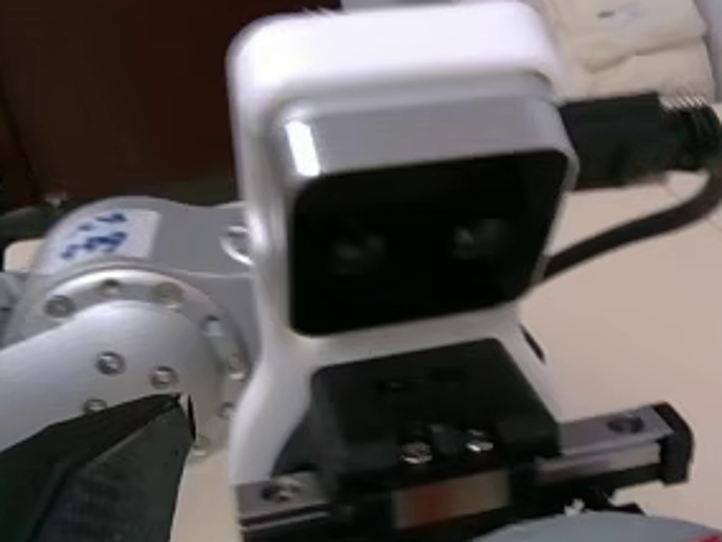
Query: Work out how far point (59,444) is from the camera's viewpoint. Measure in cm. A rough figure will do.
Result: Approx. 8 cm
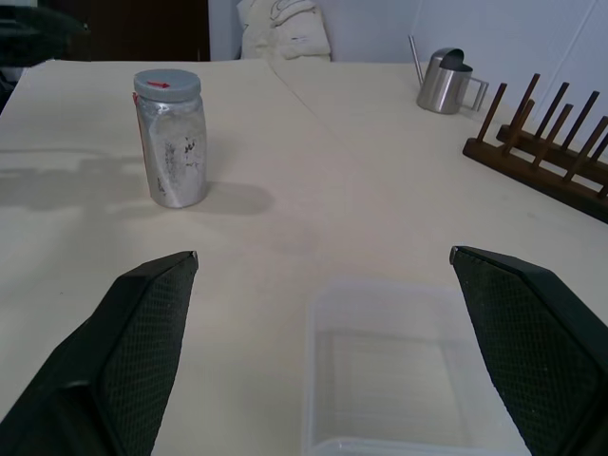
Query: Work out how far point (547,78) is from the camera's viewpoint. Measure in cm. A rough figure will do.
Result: Approx. 59 cm
